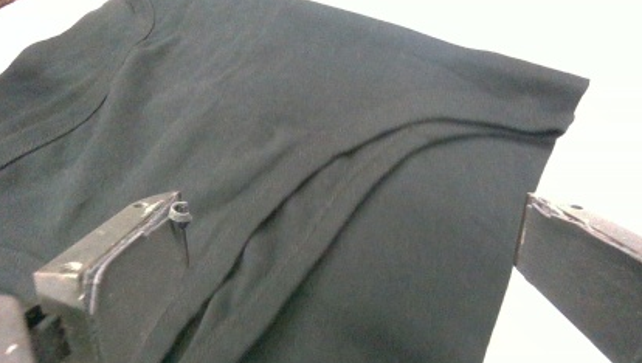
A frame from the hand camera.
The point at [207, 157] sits 185 mm from the camera.
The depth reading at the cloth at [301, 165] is 178 mm.
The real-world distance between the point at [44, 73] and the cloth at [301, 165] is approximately 224 mm.
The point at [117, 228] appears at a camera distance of 72 mm.
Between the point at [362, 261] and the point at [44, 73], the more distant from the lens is the point at [44, 73].
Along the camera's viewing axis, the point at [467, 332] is 139 mm out.
